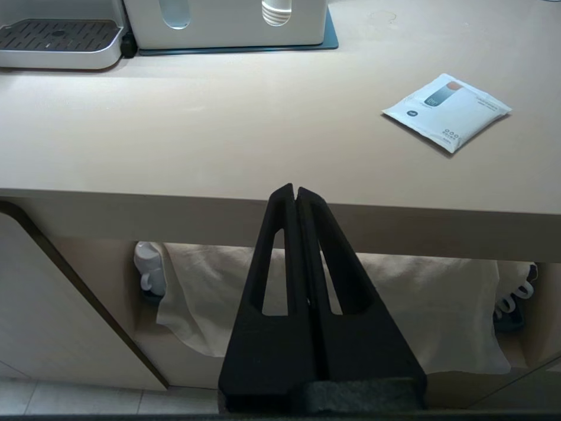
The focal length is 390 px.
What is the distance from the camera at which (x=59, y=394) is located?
3.569ft

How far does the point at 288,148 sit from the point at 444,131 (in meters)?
0.182

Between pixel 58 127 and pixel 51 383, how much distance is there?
99.1 centimetres

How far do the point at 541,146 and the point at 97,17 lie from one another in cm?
62.9

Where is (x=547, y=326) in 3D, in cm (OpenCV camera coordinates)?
(49.5, 21.6, 72.6)

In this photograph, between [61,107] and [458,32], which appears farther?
[458,32]

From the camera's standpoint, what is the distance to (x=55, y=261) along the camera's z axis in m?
0.513

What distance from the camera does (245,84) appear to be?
0.516 meters

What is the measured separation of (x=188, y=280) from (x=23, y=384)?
0.794 m

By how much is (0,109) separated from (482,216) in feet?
1.947

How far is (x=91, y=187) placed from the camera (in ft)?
1.309

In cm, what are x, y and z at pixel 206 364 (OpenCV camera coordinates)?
(-17.6, 36.2, 88.4)

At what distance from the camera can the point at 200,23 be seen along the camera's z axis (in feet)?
1.769

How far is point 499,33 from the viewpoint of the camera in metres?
0.601

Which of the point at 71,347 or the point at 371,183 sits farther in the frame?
the point at 71,347

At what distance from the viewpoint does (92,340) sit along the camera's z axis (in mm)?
764

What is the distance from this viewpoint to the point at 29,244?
18.75 inches

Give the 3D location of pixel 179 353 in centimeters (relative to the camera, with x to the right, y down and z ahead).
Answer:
(-22.7, 32.1, 83.9)

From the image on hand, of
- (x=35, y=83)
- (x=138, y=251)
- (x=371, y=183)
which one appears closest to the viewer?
(x=371, y=183)

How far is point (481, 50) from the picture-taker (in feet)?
1.875

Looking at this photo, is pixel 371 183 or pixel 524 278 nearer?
pixel 371 183

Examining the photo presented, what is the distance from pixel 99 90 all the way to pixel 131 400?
0.937 metres

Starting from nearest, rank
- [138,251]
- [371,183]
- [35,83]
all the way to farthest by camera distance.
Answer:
1. [371,183]
2. [35,83]
3. [138,251]
